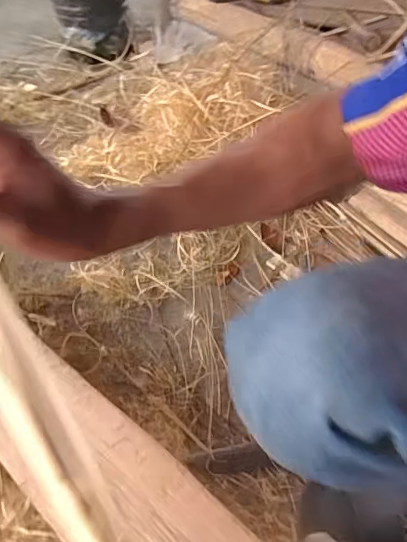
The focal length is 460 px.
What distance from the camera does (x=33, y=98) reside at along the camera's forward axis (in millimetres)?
1161

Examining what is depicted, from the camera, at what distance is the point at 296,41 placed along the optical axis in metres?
1.015

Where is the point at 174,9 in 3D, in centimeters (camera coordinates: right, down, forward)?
(-7.5, -67.8, 125.9)

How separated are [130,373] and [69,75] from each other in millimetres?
1032

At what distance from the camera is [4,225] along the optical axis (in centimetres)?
25.7

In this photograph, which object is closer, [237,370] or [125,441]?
[237,370]

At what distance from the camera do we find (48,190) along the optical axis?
27.6 cm

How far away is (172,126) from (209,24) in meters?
0.460

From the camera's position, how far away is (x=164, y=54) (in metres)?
1.299

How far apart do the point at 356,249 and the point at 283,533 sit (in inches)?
19.54

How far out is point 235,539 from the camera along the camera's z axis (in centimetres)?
40.9

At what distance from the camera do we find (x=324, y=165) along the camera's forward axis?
0.354 m

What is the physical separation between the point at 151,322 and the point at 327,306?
1.755 feet

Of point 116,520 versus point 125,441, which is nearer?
point 116,520

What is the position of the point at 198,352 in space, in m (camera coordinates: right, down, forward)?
(-0.007, 0.124, 0.687)

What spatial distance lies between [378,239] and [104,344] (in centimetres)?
50.0

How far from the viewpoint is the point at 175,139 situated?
0.912 metres

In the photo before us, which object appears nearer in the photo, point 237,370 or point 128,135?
point 237,370

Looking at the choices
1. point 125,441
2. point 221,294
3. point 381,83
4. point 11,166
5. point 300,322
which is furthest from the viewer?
point 221,294

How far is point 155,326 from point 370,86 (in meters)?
0.499

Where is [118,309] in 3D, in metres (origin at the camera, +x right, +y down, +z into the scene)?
(-0.139, 0.065, 0.759)

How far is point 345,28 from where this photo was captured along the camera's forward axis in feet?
3.522

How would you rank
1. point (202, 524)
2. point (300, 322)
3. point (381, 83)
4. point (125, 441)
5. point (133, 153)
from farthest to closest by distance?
point (133, 153), point (125, 441), point (202, 524), point (381, 83), point (300, 322)
